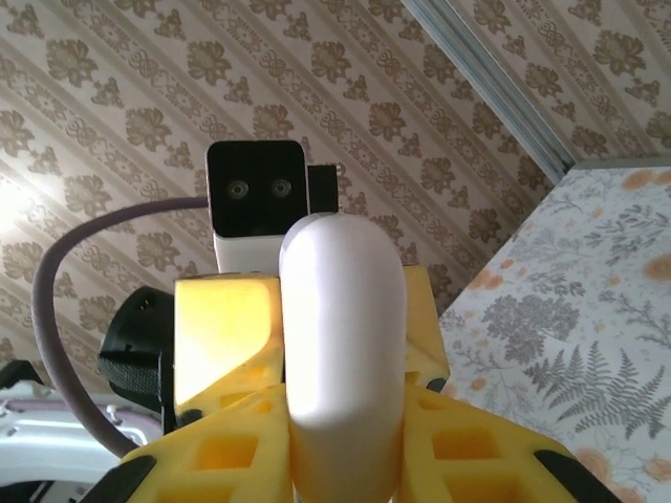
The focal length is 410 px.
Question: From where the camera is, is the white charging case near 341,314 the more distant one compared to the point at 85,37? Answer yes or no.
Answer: no

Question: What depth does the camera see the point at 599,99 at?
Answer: Estimated at 23.7 in.

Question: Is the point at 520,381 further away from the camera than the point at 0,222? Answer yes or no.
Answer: no

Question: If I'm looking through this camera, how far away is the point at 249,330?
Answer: 3.5 in.

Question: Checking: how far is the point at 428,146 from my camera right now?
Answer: It's roughly 28.9 in from the lens.

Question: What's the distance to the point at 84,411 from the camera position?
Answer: 5.9 in, roughly.

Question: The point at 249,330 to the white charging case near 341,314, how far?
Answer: The distance is about 1.3 in.

